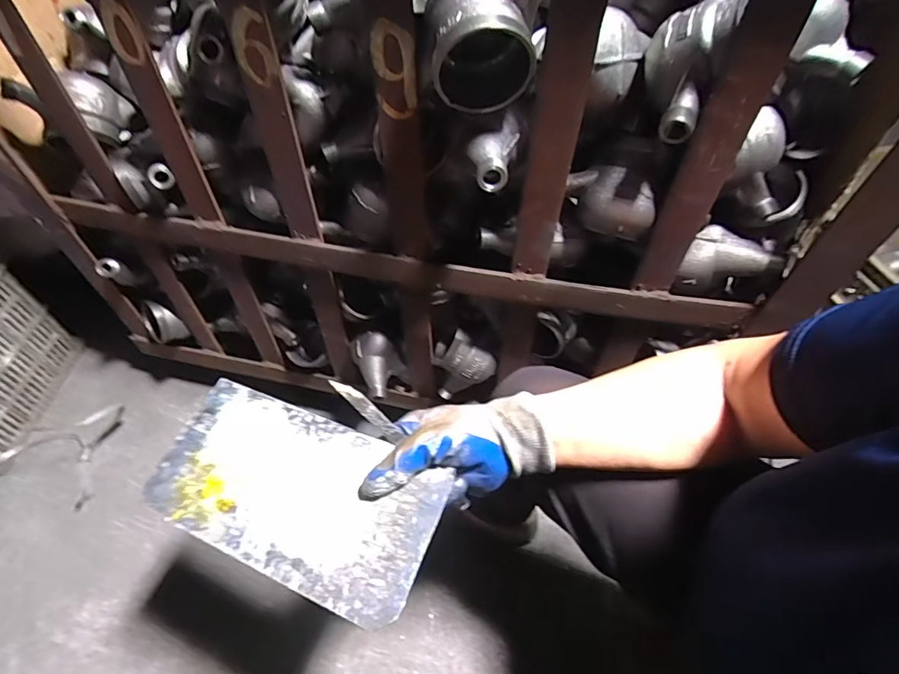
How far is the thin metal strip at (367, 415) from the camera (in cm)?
36.6
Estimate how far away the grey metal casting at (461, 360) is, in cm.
71.2
